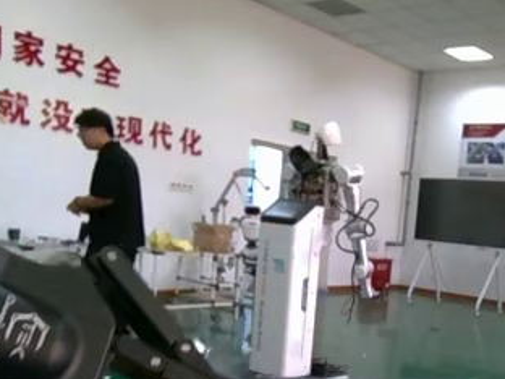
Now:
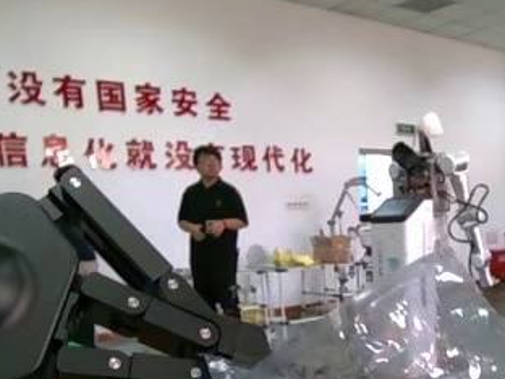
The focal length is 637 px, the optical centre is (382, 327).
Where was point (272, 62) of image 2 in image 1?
[172, 35]
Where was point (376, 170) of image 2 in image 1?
[266, 164]
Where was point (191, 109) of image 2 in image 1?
[77, 68]
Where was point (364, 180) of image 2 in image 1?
[254, 172]
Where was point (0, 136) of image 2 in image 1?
out of view
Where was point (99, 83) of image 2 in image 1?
out of view
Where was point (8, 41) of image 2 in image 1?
out of view
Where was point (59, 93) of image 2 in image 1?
out of view
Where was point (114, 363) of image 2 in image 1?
out of view
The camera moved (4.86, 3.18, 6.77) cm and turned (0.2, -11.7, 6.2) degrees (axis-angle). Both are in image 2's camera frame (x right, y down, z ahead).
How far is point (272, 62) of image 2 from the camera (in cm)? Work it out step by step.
In image 1: (172, 35)
Lens distortion: small
Corrected for the turn = (172, 35) rotated by (-0.2, 11.7, -6.2) degrees = (281, 68)
Shift in x = 281 - 272 = 9 px, too small to triangulate
Estimated depth ≈ 627.0 cm
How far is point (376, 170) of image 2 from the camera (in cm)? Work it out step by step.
In image 1: (266, 164)
Lens distortion: small
Corrected for the turn = (266, 164) rotated by (-0.2, 11.7, -6.2) degrees = (381, 176)
Shift in y = 176 - 170 = 6 px, too small to triangulate
Estimated depth ≈ 687.9 cm
